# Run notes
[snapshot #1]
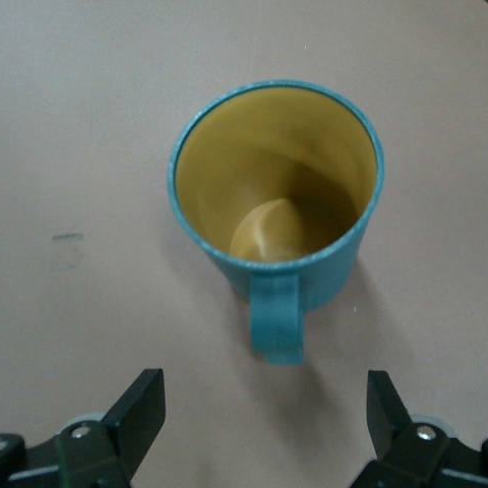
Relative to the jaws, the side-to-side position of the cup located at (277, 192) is 2 mm right.
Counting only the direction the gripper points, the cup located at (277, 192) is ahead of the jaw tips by 86 mm.
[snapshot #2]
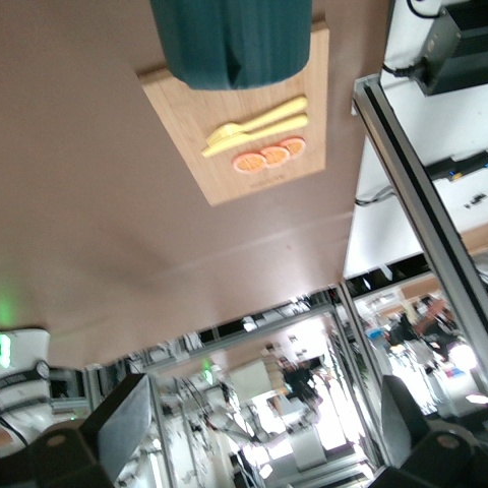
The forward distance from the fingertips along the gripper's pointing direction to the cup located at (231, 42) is 15 mm.
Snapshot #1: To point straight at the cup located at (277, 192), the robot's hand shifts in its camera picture up.
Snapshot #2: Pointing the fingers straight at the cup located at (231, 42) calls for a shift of 15 mm left and 149 mm up.
